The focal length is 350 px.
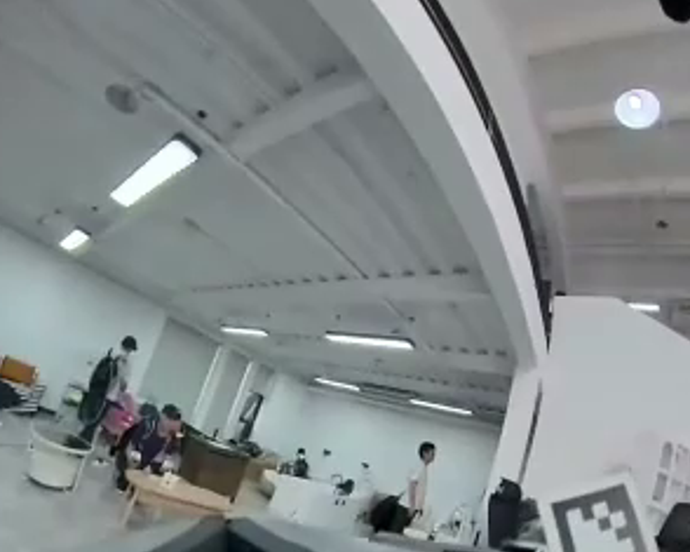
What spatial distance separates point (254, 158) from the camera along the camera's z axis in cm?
244.1

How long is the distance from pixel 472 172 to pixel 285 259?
90.96 inches

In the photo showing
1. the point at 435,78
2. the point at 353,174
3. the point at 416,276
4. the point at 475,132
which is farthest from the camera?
the point at 416,276

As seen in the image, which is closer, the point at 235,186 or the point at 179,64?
the point at 179,64

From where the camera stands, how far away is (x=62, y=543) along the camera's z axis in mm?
1329

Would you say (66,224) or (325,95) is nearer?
(325,95)

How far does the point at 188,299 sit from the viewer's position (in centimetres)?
476.4

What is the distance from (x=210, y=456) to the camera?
148.01 inches

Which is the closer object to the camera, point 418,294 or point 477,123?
point 477,123

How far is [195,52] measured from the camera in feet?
5.54

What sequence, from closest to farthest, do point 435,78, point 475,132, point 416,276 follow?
point 435,78, point 475,132, point 416,276

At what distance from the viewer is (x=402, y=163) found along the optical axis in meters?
2.25

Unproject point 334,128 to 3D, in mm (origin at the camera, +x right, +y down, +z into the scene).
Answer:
(-33, -863, 2101)

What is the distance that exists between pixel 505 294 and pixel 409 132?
1.59 meters

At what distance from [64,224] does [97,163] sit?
1760 mm

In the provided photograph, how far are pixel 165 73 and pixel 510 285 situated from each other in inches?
103.10

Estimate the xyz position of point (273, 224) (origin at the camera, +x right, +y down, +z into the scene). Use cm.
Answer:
(-61.3, -46.8, 313.9)

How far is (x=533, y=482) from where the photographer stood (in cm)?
401.1

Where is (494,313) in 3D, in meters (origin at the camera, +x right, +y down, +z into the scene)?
(1.491, 0.336, 3.631)

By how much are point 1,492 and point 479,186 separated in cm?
369.6

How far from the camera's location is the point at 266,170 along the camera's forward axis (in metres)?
2.54

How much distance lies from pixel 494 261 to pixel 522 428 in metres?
2.36

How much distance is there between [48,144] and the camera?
8.052 feet
